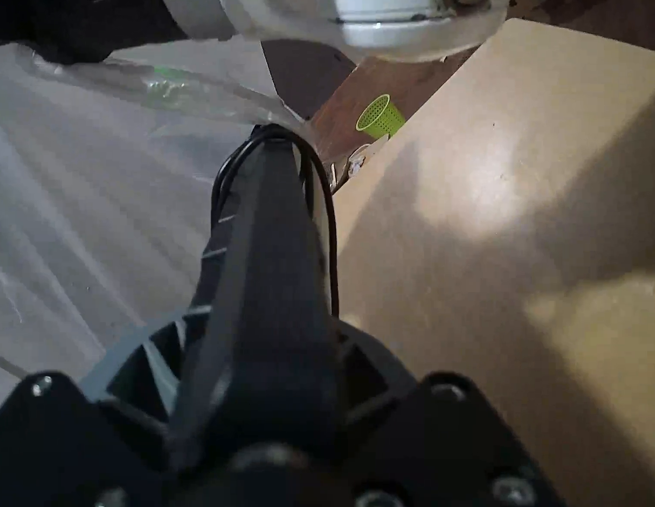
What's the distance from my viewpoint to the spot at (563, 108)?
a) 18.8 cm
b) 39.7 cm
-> b
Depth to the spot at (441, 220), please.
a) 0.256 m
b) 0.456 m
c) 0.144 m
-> b
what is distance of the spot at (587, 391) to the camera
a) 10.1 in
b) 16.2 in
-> a
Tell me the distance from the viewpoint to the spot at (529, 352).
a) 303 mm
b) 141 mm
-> a
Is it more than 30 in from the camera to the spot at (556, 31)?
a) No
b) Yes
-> a
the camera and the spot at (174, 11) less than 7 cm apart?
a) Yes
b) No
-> b
